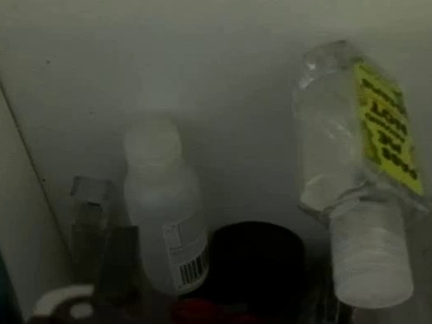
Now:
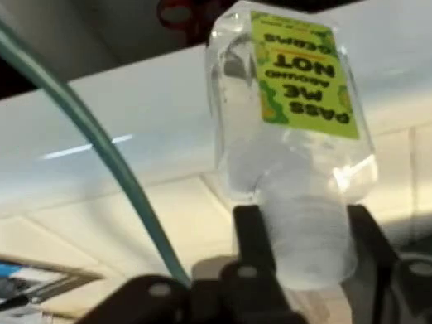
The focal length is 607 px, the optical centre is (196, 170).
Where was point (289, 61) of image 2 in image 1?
moved
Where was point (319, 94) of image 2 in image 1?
moved
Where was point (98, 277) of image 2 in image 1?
out of view
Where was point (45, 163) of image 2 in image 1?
out of view
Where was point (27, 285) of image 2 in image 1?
out of view
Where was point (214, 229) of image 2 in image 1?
out of view
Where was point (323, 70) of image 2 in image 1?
moved
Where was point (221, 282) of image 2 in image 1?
on the gripper
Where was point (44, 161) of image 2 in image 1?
out of view
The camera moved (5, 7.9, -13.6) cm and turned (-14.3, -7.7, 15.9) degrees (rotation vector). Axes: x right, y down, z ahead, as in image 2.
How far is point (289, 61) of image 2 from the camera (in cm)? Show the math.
Same point in image 1: it moved, so can't triangulate
Estimated depth ≈ 19.2 cm
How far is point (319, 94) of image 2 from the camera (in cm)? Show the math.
Same point in image 1: it moved, so can't triangulate
Estimated depth ≈ 18.4 cm
